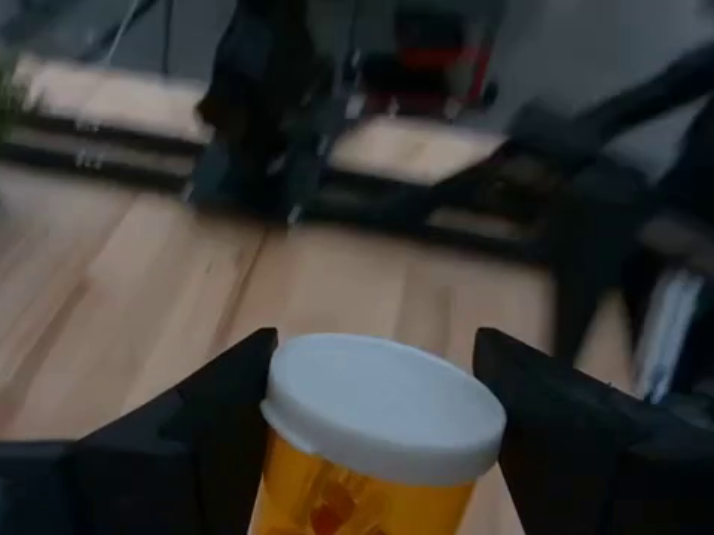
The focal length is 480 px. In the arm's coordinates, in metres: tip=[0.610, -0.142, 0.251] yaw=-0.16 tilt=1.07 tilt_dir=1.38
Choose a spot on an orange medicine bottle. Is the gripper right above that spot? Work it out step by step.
Orange medicine bottle: pixel (338, 498)
Spot straight below the gripper: (382, 356)
Offset right in the picture ≈ -0.011 m
Offset up in the picture ≈ -0.033 m
Picture right, in the arm's axes = (cos(yaw), sin(yaw)) = (cos(-0.16), sin(-0.16)) = (0.987, -0.159)
Picture up, in the arm's axes = (-sin(yaw), cos(yaw)) = (0.159, 0.987)
Move = offset right × picture right + offset up × picture up = -0.011 × (0.987, -0.159) + (-0.033) × (0.159, 0.987) = (-0.016, -0.031) m
Goal = tip + move = (0.610, -0.142) + (-0.016, -0.031) = (0.594, -0.173) m
Distance to move = √((-0.016)² + (-0.031)²) = 0.035 m
Lined up (within 0.02 m)? 0.035 ≥ 0.02, so no
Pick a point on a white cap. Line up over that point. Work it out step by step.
White cap: pixel (383, 393)
Spot straight below the gripper: (382, 356)
Offset right in the picture ≈ -0.003 m
Offset up in the picture ≈ -0.016 m
Picture right, in the arm's axes = (cos(yaw), sin(yaw)) = (cos(-0.16), sin(-0.16)) = (0.987, -0.159)
Picture up, in the arm's axes = (-sin(yaw), cos(yaw)) = (0.159, 0.987)
Move = offset right × picture right + offset up × picture up = -0.003 × (0.987, -0.159) + (-0.016) × (0.159, 0.987) = (-0.006, -0.015) m
Goal = tip + move = (0.610, -0.142) + (-0.006, -0.015) = (0.604, -0.157) m
Distance to move = √((-0.006)² + (-0.015)²) = 0.016 m
Lined up to begin with (within 0.02 m)? 0.016 < 0.02, so yes
